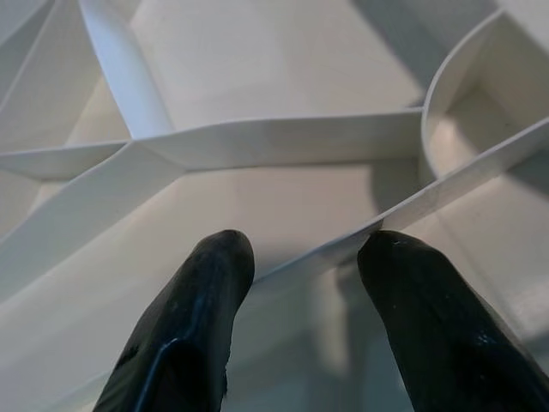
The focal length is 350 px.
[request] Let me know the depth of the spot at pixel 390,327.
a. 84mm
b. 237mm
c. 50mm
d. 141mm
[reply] a
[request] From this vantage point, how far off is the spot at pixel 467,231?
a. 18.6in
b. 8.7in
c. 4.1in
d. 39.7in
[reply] c
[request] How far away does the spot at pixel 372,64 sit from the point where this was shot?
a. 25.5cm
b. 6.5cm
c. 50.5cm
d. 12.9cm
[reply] d
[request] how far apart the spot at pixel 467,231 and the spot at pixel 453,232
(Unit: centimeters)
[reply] 0.4cm
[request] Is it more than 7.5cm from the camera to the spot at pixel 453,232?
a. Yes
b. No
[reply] a
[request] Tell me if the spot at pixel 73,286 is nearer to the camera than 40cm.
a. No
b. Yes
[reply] b
